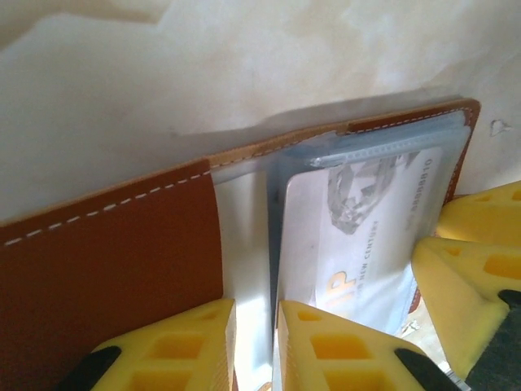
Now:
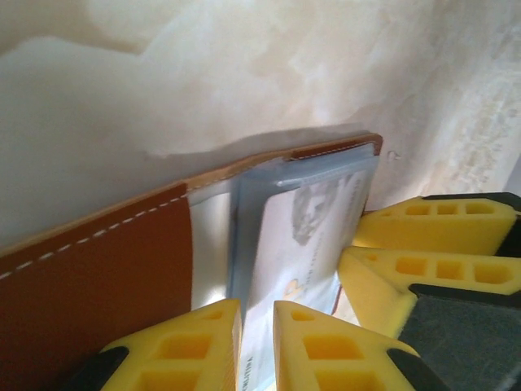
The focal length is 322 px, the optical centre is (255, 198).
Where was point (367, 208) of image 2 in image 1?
[458, 192]
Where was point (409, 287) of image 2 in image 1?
[500, 294]
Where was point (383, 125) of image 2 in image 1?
[482, 88]
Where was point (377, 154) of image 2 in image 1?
[469, 124]
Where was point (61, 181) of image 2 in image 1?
[90, 158]
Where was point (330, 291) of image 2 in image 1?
[400, 288]
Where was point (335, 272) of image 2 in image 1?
[408, 266]
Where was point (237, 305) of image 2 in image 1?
moved
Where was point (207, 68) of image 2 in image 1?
[235, 31]
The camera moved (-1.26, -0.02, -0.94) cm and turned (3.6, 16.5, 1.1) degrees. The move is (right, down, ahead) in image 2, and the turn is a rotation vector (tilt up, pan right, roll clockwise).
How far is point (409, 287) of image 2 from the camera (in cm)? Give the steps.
Same point in image 1: (500, 294)
Lens distortion: small
Corrected for the turn = (500, 294) rotated by (-3.6, -16.5, -1.1) degrees = (382, 297)
Shift in x = 382 − 409 = -27 px
Pixels from centre = 382 − 255 = 127 px
Depth = (focal length × move right − pixels from centre × move ahead) / shift = (322 × (-1.26) − 127 × (-0.94)) / (-27) = (-405.72 − (-119.38)) / (-27) = -286.34 / (-27) = 10.6 cm
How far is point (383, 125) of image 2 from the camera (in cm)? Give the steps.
Same point in image 1: (482, 88)
Lens distortion: small
Corrected for the turn = (482, 88) rotated by (-3.6, -16.5, -1.1) degrees = (360, 121)
Shift in x = 360 − 383 = -23 px
Pixels from centre = 360 − 255 = 105 px
Depth = (focal length × move right − pixels from centre × move ahead) / shift = (322 × (-1.26) − 105 × (-0.94)) / (-23) = (-405.72 − (-98.7)) / (-23) = -307.02 / (-23) = 13.3 cm
